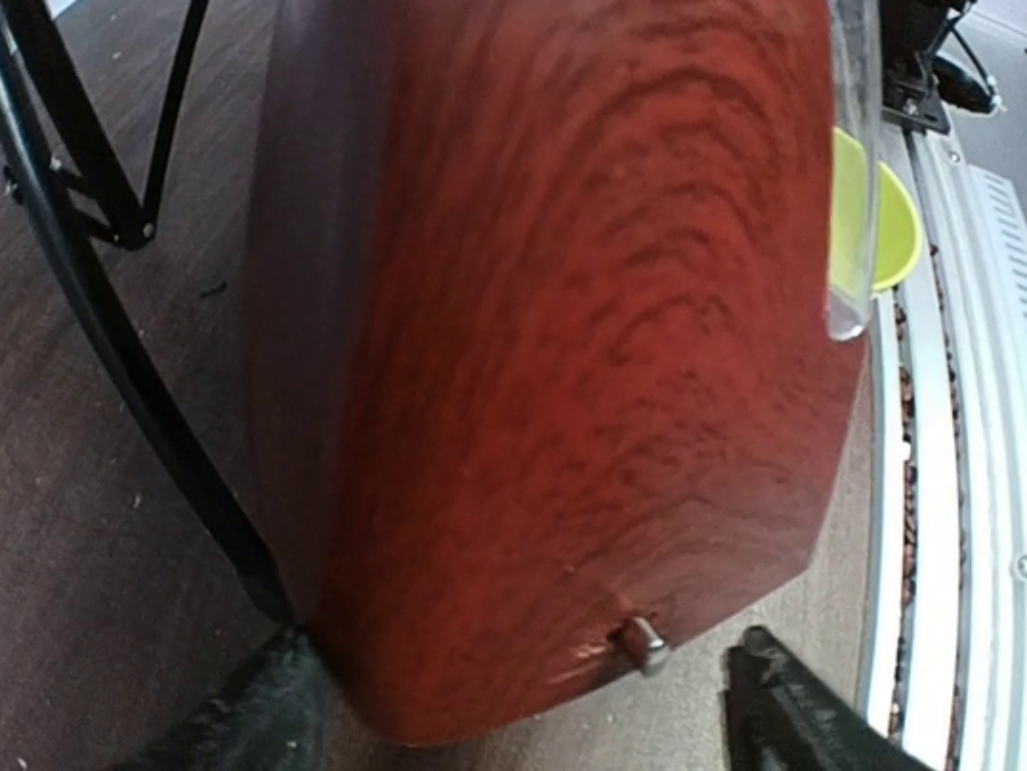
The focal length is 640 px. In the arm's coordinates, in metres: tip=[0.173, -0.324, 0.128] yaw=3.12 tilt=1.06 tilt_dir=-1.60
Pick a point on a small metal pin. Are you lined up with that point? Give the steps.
Small metal pin: pixel (640, 638)
Where the gripper would land, going straight down: (525, 665)
Gap right in the image ≈ 0.019 m
Gap up in the image ≈ 0.004 m
Image right, in the arm's axes = (cos(yaw), sin(yaw)) = (cos(3.12), sin(3.12)) = (-1.000, 0.022)
Image up, in the arm's axes = (-sin(yaw), cos(yaw)) = (-0.022, -1.000)
Move = gap right · image right + gap up · image up = 0.019 · (-1.000, 0.022) + 0.004 · (-0.022, -1.000) = (-0.019, -0.004) m
Target = tip + move = (0.173, -0.324) + (-0.019, -0.004) = (0.154, -0.328) m
Distance to move = √((-0.019)² + (-0.004)²) = 0.019 m
Lined up (within 0.02 m)? 0.019 < 0.02, so yes
